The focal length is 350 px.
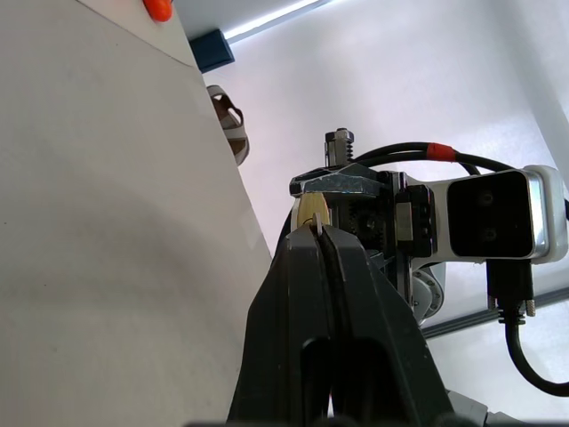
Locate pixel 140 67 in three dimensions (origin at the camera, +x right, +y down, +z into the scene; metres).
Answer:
(-0.167, -0.169, 0.400)

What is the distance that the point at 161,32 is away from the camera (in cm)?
52.2

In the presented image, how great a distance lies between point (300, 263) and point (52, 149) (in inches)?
8.23

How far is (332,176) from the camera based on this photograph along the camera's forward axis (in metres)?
0.15

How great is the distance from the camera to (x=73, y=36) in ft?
0.92

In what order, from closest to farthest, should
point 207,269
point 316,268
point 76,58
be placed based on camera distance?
1. point 316,268
2. point 76,58
3. point 207,269

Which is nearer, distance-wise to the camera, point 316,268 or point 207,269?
point 316,268

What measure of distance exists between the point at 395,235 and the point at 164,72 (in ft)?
1.36

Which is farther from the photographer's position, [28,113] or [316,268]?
[28,113]

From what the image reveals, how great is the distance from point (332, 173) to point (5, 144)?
0.561 ft

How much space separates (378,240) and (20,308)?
17.8 cm

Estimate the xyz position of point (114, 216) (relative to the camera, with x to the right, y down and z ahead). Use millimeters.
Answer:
(-123, 2, 250)

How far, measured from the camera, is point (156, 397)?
8.95 inches

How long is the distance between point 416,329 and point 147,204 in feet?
0.92

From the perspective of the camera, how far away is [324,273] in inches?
2.91

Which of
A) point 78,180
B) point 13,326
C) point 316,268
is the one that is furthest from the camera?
point 78,180

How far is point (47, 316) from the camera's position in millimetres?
169

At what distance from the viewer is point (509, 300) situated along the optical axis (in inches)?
6.74

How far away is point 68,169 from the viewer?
220 mm

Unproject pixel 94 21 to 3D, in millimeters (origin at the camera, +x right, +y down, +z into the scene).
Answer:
(-181, -182, 327)

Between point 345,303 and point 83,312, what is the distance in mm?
182

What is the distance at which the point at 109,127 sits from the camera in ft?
0.94

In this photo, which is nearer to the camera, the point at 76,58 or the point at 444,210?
the point at 444,210
